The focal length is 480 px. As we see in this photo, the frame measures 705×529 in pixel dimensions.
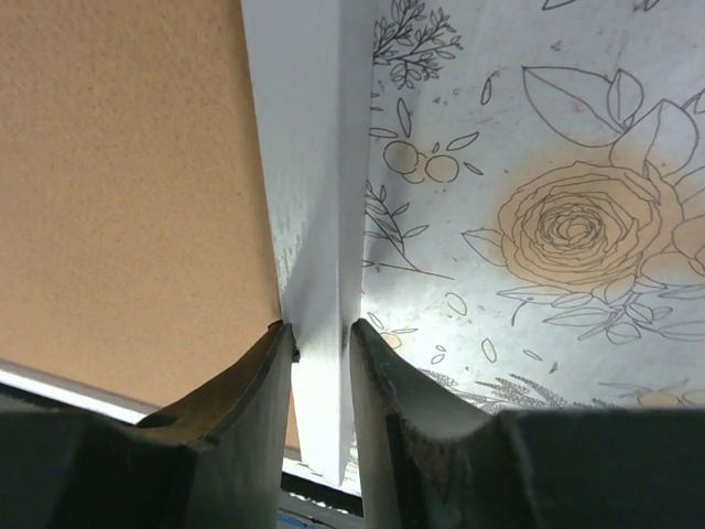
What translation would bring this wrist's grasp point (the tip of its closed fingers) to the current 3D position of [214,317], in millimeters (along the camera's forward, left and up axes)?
(24, 41, 0)

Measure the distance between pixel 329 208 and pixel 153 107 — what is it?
53 mm

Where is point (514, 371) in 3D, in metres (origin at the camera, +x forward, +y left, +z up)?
(0.170, -0.057, -0.038)

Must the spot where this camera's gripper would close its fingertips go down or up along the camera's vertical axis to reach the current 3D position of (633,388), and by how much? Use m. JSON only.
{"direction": "down", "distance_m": 0.020}

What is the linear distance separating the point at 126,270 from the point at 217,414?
0.114m

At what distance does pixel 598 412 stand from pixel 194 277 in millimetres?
145

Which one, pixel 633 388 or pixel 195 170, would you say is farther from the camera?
pixel 633 388

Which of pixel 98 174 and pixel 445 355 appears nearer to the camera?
pixel 98 174

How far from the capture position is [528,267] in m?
0.136

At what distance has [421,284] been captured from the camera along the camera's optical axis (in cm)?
15.1

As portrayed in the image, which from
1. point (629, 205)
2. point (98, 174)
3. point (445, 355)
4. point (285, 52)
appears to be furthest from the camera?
point (445, 355)

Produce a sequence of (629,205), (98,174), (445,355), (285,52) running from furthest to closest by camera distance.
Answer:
(445,355)
(98,174)
(629,205)
(285,52)

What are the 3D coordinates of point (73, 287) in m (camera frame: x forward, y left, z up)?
(0.184, 0.112, -0.009)

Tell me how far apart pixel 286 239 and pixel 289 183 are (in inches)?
0.65

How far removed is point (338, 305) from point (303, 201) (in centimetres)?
3.5

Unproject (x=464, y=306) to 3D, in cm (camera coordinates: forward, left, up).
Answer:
(15.3, -3.5, -1.3)

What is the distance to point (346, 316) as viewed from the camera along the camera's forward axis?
14.7cm

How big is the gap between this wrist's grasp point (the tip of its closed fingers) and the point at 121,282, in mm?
81

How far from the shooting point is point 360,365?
118 mm

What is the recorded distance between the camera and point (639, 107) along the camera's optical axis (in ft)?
0.326

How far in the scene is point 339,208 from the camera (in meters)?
0.118

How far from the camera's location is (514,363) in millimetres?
166

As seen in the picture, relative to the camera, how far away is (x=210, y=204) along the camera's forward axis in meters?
0.137

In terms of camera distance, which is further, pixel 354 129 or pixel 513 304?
pixel 513 304

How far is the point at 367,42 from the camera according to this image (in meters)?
0.100

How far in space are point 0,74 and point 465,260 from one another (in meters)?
0.140

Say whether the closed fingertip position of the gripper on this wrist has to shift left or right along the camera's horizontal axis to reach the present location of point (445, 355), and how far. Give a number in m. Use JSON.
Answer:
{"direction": "right", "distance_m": 0.044}
